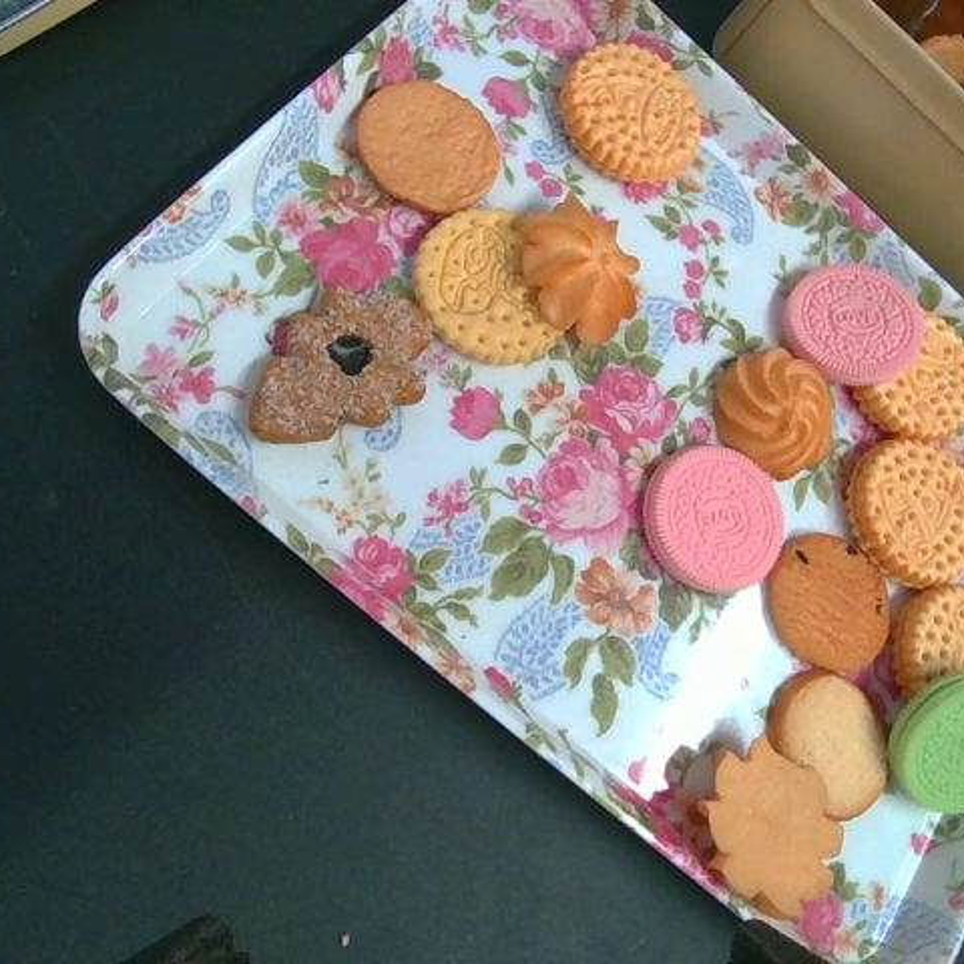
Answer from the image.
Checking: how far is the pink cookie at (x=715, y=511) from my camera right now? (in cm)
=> 25.9 centimeters.
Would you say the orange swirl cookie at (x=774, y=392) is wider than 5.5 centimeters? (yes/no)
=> No.
